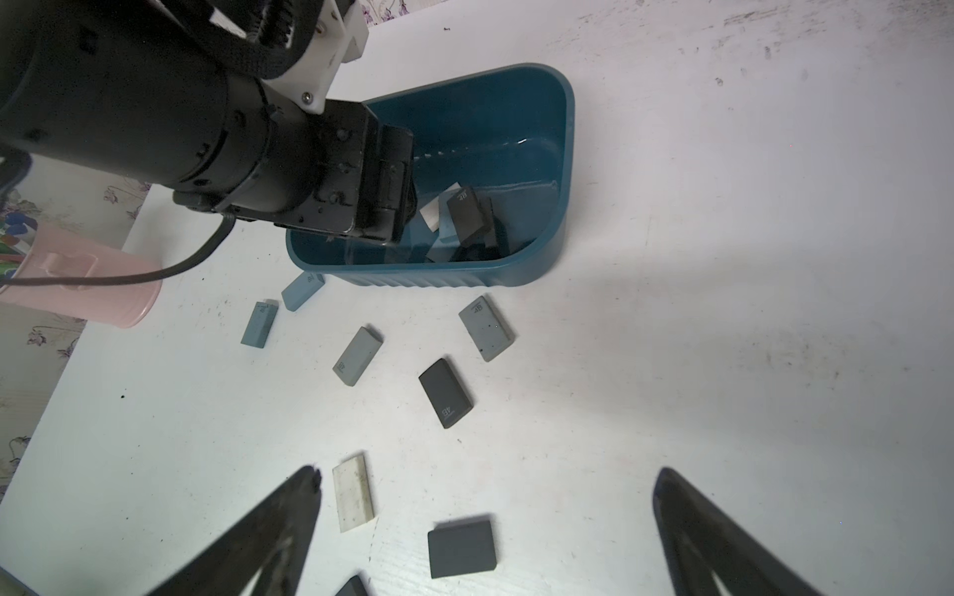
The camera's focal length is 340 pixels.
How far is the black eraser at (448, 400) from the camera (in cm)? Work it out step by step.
Real size ≈ 4.5 cm
Edge pixels: (429, 367), (459, 419)
Size in the image = √((459 - 429)² + (419 - 367)²) = 60 px
Distance from the camera = focal length · real size / size in the image = 340 · 4.5 / 60 = 25.5 cm
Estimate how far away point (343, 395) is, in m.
0.302
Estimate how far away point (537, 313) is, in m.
0.263
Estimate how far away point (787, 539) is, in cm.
17.7
